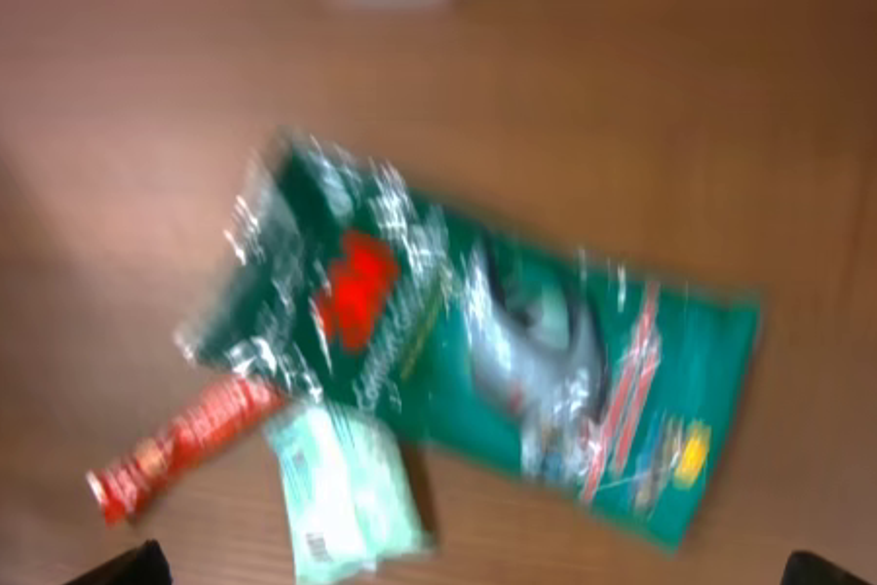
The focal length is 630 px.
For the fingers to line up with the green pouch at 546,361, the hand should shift 3.8 centimeters to the right.
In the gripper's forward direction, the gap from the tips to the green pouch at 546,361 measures 24.2 centimeters.
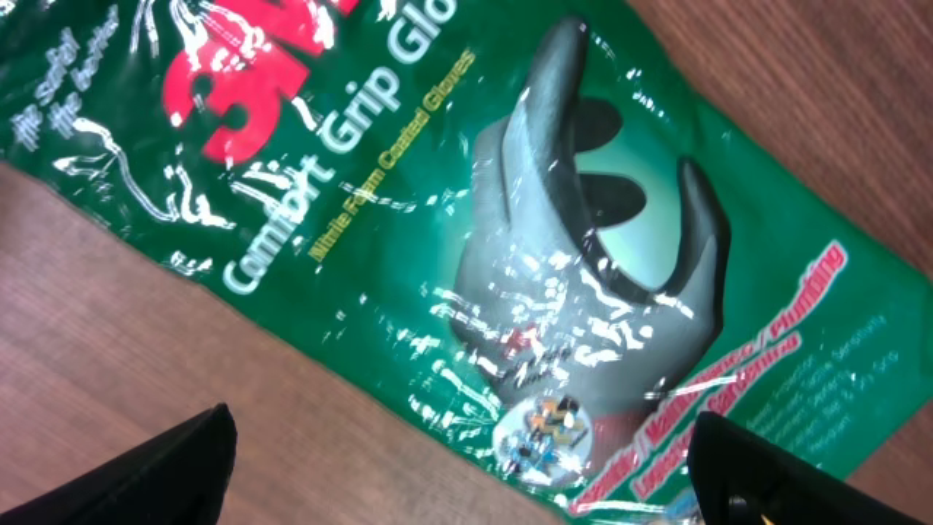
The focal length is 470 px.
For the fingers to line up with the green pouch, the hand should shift 0.6 centimeters to the left.
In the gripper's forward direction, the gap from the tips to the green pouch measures 5.3 centimeters.
